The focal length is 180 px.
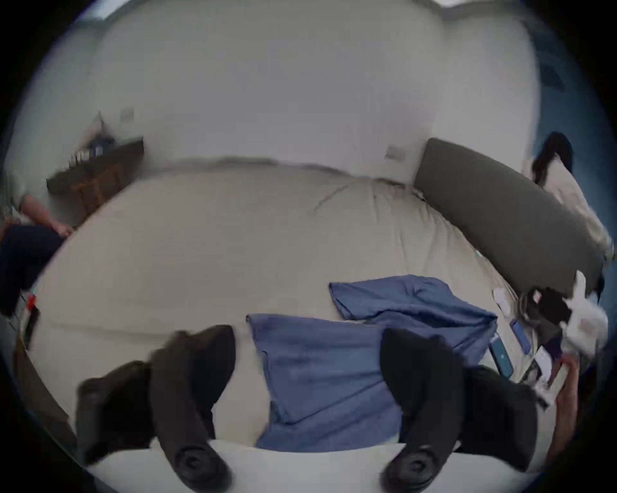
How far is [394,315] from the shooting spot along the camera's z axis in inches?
13.64

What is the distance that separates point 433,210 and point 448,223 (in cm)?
16.1

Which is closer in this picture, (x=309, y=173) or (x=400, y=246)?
(x=400, y=246)

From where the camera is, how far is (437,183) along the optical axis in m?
1.017

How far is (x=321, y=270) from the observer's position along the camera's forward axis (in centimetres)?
43.8

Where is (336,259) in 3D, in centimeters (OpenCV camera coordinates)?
(7.3, 3.2, 48.2)

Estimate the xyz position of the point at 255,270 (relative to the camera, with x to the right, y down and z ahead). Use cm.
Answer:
(-11.9, 5.2, 39.8)

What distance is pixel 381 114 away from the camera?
1026mm

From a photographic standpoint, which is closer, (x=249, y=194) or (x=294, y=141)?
(x=249, y=194)

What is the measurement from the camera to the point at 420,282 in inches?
17.31

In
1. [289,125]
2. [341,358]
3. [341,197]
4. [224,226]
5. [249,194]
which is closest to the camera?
[341,358]

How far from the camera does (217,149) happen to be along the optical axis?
106.2cm

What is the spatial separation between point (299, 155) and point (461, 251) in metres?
1.169

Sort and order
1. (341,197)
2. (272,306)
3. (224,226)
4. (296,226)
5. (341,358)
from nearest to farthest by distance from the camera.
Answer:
(341,358), (272,306), (224,226), (296,226), (341,197)

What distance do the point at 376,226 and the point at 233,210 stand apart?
0.534 meters

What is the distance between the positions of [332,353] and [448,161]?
4.329 ft

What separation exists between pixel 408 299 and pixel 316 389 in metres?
0.304

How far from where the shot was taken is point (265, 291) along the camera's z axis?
359mm

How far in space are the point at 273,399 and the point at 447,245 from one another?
35.41 inches

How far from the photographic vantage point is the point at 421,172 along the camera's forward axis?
1163 mm

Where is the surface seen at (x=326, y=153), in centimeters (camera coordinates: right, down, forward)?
(12.7, -67.6, 120.5)

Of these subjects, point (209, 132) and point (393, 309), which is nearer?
point (393, 309)

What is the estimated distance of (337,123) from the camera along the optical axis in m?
1.064
